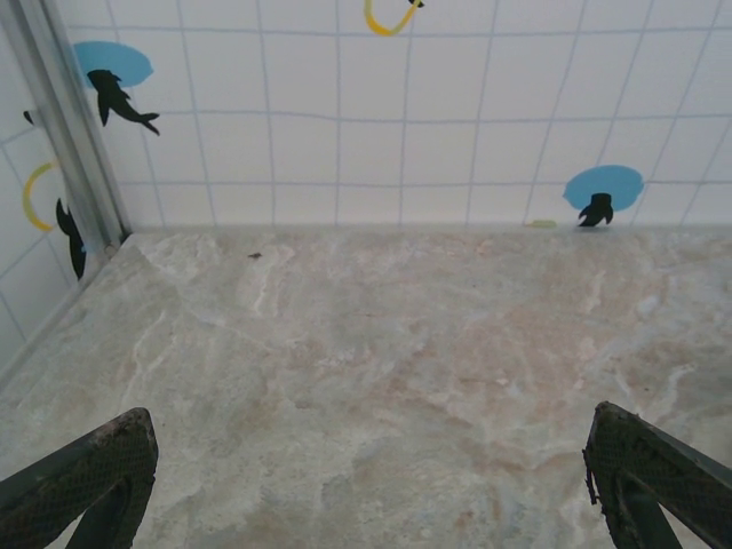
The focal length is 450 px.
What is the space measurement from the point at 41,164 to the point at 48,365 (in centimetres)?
21.4

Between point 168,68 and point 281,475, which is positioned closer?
point 281,475

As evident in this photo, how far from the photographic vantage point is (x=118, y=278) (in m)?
0.42

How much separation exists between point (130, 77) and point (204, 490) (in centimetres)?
39.6

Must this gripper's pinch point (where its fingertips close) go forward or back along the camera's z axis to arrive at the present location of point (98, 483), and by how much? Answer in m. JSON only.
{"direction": "back", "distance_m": 0.020}

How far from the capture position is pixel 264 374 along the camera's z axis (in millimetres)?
326

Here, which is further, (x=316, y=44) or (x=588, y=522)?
(x=316, y=44)

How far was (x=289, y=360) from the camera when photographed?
337 millimetres

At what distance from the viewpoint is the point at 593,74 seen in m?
0.44

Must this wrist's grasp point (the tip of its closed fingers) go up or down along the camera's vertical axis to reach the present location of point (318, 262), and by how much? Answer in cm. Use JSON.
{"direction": "up", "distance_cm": 4.7}

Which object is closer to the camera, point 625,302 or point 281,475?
point 281,475

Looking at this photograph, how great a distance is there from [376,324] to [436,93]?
0.812ft

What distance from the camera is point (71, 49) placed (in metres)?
0.42

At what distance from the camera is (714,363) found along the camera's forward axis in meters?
0.33

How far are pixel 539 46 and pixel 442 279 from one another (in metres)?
0.24

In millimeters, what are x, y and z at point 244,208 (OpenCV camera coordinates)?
(-141, -80, 526)

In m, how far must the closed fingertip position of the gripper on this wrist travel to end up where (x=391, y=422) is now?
0.21

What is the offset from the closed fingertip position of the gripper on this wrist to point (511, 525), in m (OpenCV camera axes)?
(0.078, 0.101, 0.143)

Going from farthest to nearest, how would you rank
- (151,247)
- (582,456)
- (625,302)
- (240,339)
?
1. (151,247)
2. (625,302)
3. (240,339)
4. (582,456)

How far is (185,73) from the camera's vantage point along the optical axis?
439mm

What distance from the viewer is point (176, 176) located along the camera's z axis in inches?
19.76

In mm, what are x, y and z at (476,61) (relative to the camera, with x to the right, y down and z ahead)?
(109, -210, 435)

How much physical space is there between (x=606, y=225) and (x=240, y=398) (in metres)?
0.47

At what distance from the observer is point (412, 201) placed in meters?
0.52

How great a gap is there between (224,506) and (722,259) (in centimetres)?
50.2

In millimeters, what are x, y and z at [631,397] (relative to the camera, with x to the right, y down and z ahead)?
(185, 84, 308)

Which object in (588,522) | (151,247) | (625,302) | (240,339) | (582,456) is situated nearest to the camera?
(588,522)
